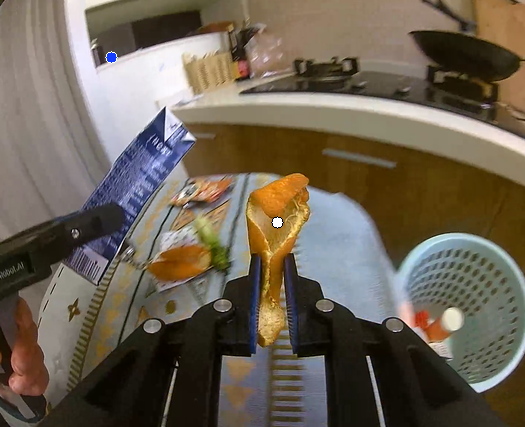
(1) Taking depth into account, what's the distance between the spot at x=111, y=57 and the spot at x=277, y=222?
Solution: 1672 mm
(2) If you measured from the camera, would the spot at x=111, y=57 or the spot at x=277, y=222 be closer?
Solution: The spot at x=277, y=222
